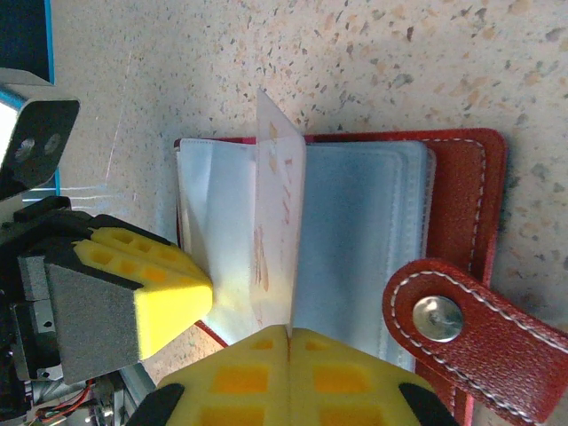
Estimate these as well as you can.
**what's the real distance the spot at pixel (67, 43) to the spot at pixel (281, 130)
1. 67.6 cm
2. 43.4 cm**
2. 43.4 cm

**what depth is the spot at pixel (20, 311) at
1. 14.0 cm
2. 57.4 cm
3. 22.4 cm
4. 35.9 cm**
1. 14.0 cm

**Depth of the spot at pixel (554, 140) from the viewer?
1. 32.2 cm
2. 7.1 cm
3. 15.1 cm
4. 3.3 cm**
2. 7.1 cm

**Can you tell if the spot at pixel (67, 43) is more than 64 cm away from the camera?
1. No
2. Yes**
1. No

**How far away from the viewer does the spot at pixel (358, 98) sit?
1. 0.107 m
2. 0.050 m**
1. 0.107 m

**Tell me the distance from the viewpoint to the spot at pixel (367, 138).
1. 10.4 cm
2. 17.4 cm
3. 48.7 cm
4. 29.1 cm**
1. 10.4 cm

